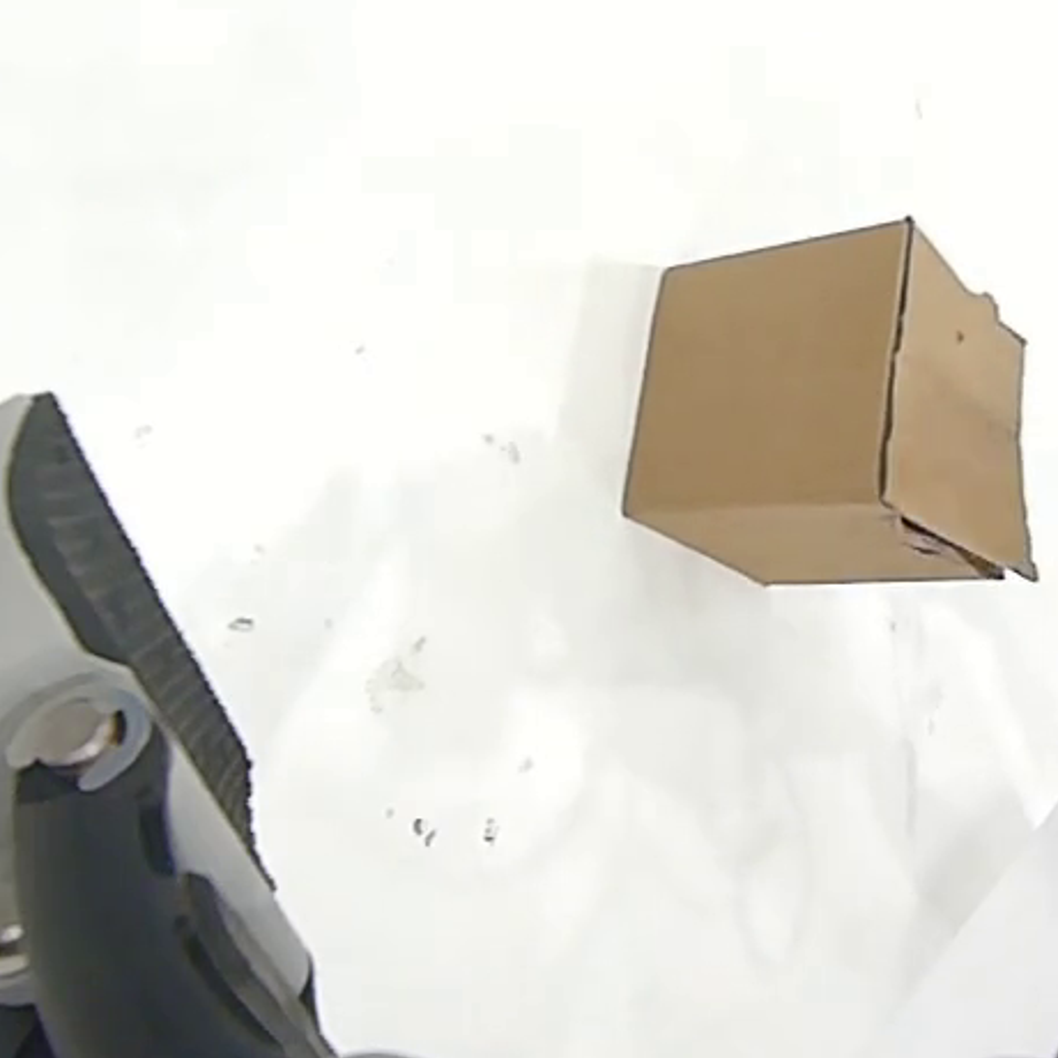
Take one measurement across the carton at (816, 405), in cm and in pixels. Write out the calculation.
Actual size: about 11.3 cm
Endpoints: (636, 414), (1022, 396)
Size in pixels = sqrt((1022 - 636)^2 + (414 - 396)^2) = 386 px
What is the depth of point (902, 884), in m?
0.43
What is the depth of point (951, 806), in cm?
47.2
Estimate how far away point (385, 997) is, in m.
0.23
